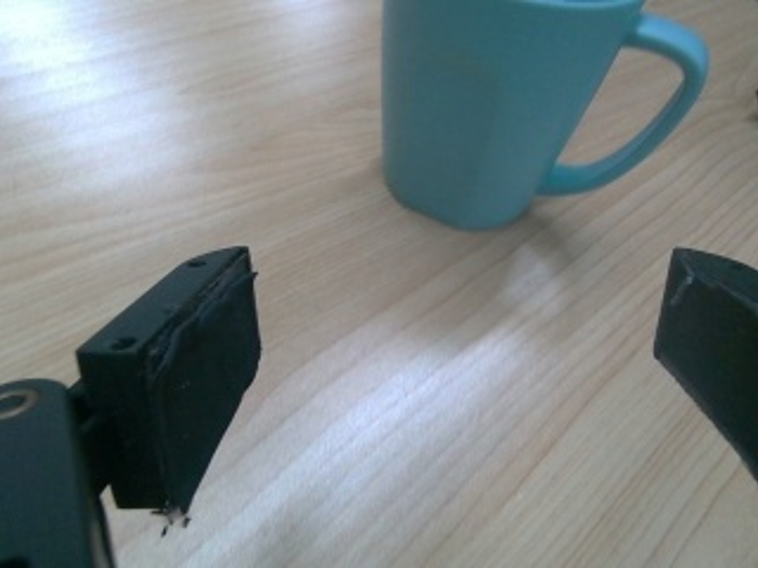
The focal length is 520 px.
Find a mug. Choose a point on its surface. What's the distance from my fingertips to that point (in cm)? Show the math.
Where the fingertips would meet: at (472, 293), depth ~ 11.2 cm
Mug: at (510, 100), depth ~ 16.7 cm
Ahead = object depth - fingertip depth = 16.7 - 11.2 = 5.5 cm
Right of the fingertips ~ 1.7 cm
Down from the fingertips ~ -6.2 cm
Total distance = sqrt(ahead**2 + right**2 + down**2) = sqrt(5.5**2 + 1.7**2 + (-6.2)**2) = 8.5 cm
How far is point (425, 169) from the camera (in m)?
0.203
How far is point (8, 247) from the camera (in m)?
0.183
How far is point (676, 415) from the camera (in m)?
0.185
